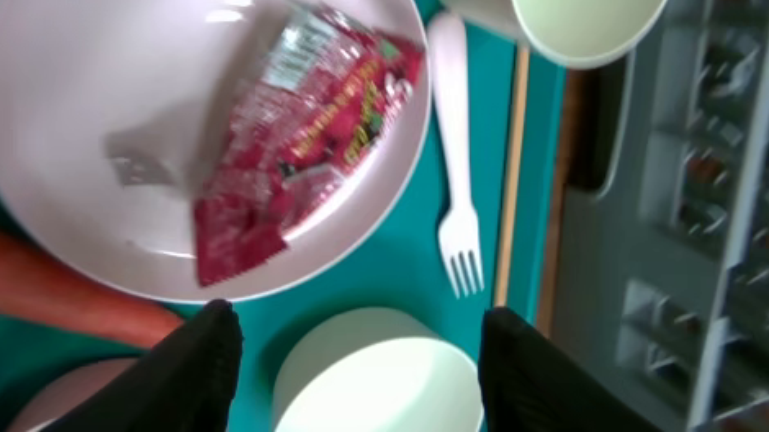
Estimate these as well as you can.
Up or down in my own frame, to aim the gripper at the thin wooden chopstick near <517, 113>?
Down.

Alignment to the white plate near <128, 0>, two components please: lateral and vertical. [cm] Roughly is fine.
Left: 9cm and up: 3cm.

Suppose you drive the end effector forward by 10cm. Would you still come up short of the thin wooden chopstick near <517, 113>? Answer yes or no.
Yes.

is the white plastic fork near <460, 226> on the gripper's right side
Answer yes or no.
Yes.

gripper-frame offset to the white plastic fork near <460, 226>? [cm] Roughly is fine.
Right: 6cm, down: 10cm and forward: 18cm.

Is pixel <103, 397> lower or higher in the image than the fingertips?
Lower.

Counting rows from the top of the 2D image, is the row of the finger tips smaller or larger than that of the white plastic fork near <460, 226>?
Larger.

